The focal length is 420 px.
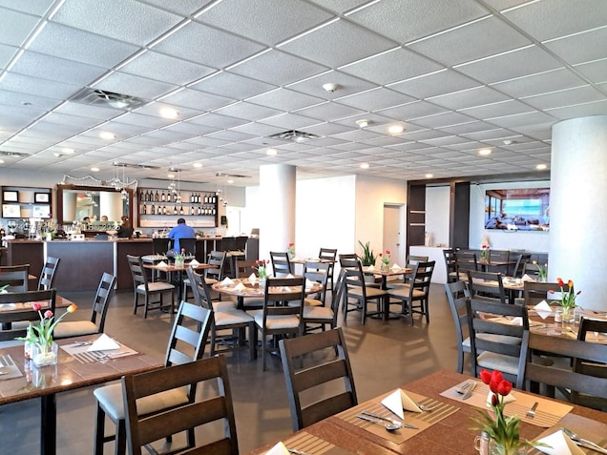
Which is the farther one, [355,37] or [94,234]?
[94,234]

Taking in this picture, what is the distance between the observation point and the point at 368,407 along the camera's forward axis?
1.82m

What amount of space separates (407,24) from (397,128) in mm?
3154

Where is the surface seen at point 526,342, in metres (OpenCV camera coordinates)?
(1.18, 0.61, 2.23)

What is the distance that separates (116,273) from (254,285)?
5.29 meters

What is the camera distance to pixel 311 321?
4905 mm

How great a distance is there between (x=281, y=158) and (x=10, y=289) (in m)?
5.39

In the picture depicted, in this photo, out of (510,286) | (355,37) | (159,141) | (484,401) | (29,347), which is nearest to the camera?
(484,401)

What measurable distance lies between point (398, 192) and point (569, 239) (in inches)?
287

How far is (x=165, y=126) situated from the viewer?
6084 millimetres

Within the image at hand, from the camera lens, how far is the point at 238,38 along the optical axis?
315 centimetres

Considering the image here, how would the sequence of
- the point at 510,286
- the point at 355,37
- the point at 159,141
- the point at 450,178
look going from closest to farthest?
the point at 355,37 < the point at 510,286 < the point at 159,141 < the point at 450,178

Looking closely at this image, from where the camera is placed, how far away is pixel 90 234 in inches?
489

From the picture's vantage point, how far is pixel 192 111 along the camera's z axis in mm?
5220

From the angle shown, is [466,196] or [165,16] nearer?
[165,16]

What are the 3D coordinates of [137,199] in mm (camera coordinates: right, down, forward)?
(-5332, -892, 13556)

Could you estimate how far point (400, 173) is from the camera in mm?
11072

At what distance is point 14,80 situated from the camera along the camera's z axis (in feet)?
13.6

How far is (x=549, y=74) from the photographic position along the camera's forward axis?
3802 mm

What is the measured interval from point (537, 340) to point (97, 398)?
252cm

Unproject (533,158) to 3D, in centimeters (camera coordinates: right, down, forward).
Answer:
(468, -139, 854)

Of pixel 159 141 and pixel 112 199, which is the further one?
pixel 112 199

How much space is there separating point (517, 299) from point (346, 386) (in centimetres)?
478
